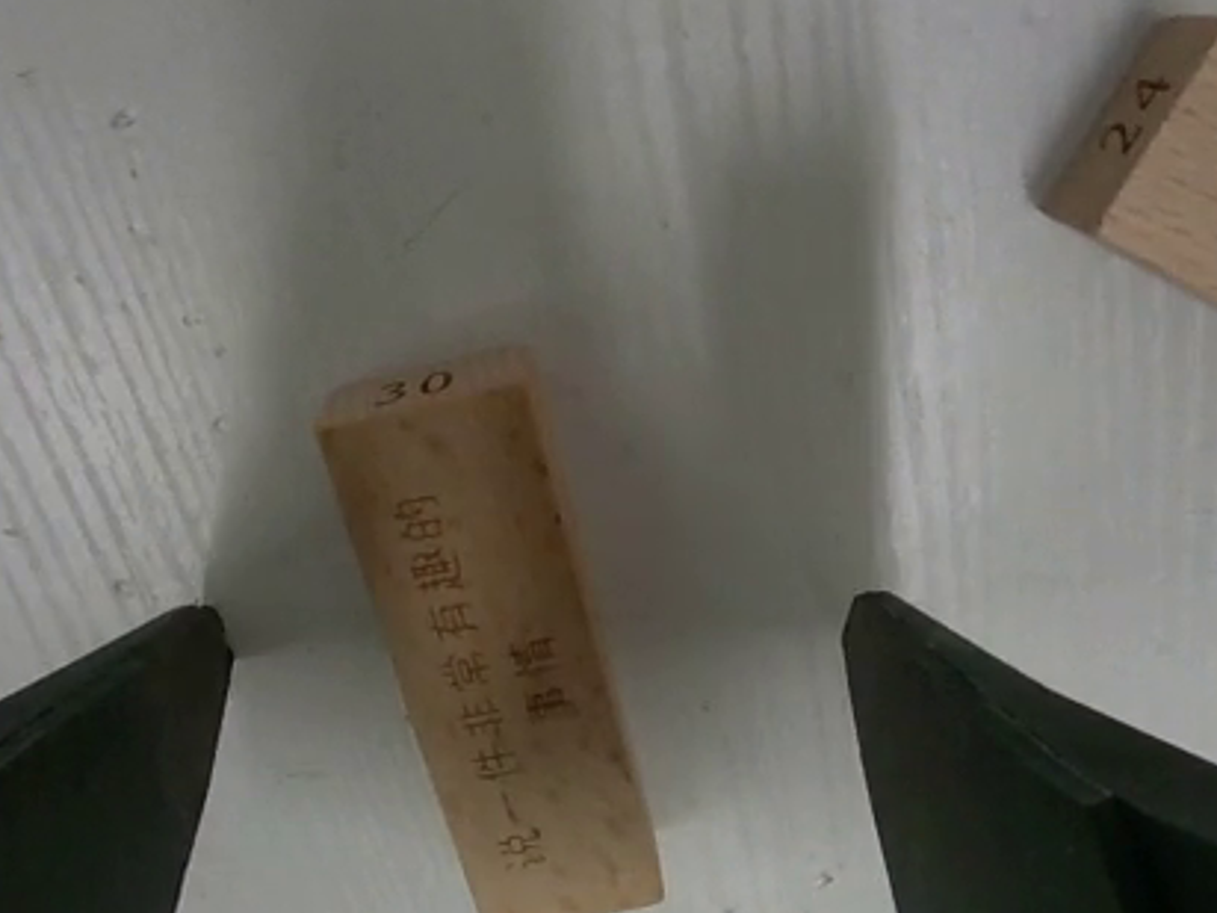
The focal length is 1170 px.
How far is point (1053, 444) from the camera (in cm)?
14.7
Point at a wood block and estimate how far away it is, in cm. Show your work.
Location: (435, 450)
Edge pixels: (398, 671), (592, 620)
Size in the image = sqrt((592 - 398)^2 + (671 - 620)^2) = 201 px
Actual size: about 2.4 cm
Depth = focal length * actual size / size in the image = 1170 * 2.4 / 201 = 14.0 cm
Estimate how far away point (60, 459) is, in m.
0.142
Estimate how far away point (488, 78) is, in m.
0.127
